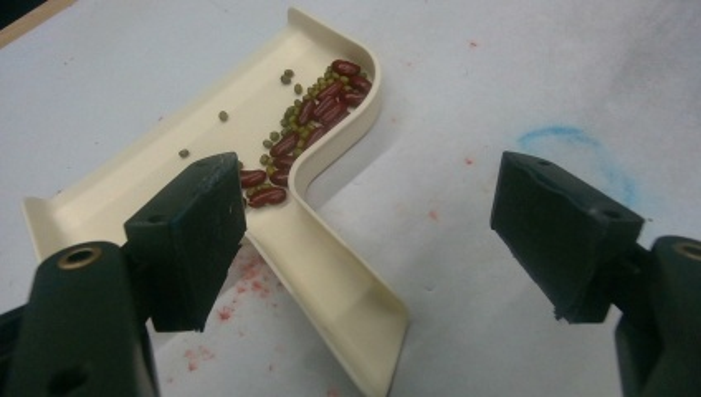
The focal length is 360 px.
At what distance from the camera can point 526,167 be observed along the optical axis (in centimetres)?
9.2

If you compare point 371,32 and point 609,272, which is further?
point 371,32

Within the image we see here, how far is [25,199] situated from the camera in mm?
185

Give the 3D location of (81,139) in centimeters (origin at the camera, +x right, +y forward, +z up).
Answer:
(-16.6, 22.0, 3.6)

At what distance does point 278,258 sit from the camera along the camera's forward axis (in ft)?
0.50

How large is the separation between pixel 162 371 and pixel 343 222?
0.09 meters

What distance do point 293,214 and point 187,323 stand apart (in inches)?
3.37

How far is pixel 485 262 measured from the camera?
5.19 inches

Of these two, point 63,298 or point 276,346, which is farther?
point 276,346

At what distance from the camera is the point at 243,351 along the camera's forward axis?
0.14 m

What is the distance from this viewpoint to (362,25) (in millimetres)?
212

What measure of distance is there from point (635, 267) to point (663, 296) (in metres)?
0.01

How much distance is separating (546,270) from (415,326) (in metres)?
0.06

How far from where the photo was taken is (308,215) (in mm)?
157

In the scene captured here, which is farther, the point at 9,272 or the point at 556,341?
the point at 9,272

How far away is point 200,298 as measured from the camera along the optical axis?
7.9cm

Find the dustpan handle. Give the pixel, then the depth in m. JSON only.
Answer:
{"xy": [331, 273], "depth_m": 0.143}

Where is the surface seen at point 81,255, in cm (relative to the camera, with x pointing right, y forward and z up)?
(-5.3, 7.0, -1.1)
